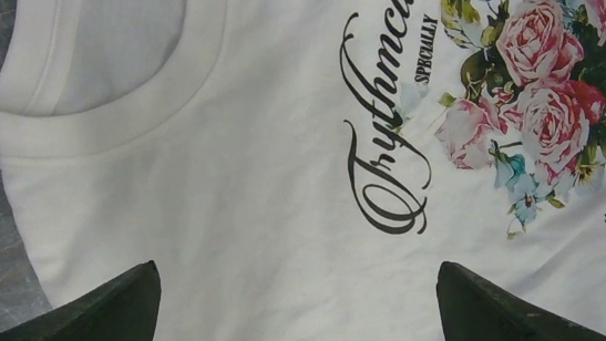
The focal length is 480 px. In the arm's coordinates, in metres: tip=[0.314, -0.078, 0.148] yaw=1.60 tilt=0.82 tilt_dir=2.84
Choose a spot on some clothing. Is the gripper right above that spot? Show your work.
Clothing: pixel (350, 121)
Spot straight below the gripper: (222, 220)
Gap right in the picture ~ 0.080 m
Gap up in the picture ~ 0.058 m
Picture right, in the arm's axes = (cos(yaw), sin(yaw)) = (cos(1.60), sin(1.60)) = (-0.029, 1.000)
Picture up, in the arm's axes = (-sin(yaw), cos(yaw)) = (-1.000, -0.029)
Move = gap right * picture right + gap up * picture up = 0.080 * (-0.029, 1.000) + 0.058 * (-1.000, -0.029) = (-0.060, 0.078) m
Goal = tip + move = (0.314, -0.078) + (-0.060, 0.078) = (0.254, 0.000) m
Distance to move = sqrt((-0.060)**2 + 0.078**2) = 0.098 m
Lined up (within 0.02 m)? 0.098 >= 0.02, so no
